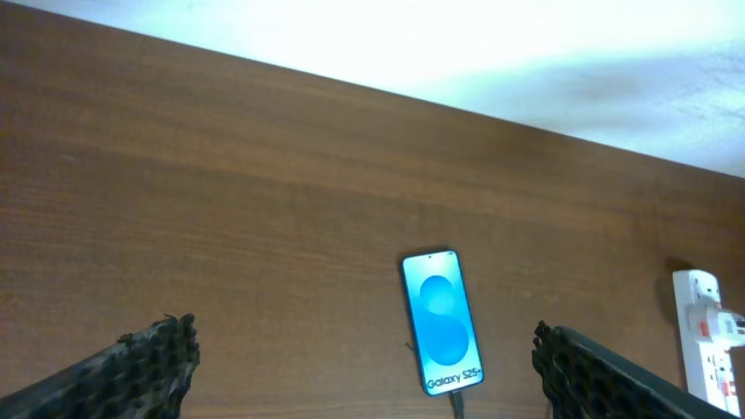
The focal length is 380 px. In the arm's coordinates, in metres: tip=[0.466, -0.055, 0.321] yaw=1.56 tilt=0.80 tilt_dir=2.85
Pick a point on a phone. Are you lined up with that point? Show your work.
Phone: at (451, 370)
Spot straight below the gripper: (285, 330)
Gap right in the picture ≈ 0.188 m
Gap up in the picture ≈ -0.042 m
Picture right, in the arm's axes = (cos(yaw), sin(yaw)) = (cos(1.56), sin(1.56)) = (0.011, 1.000)
Picture up, in the arm's axes = (-sin(yaw), cos(yaw)) = (-1.000, 0.011)
Move = gap right * picture right + gap up * picture up = 0.188 * (0.011, 1.000) + (-0.042) * (-1.000, 0.011) = (0.044, 0.188) m
Goal = tip + move = (0.466, -0.055) + (0.044, 0.188) = (0.510, 0.133) m
Length of the move = sqrt(0.044^2 + 0.188^2) = 0.193 m
Lined up (within 0.02 m)? 0.193 >= 0.02, so no
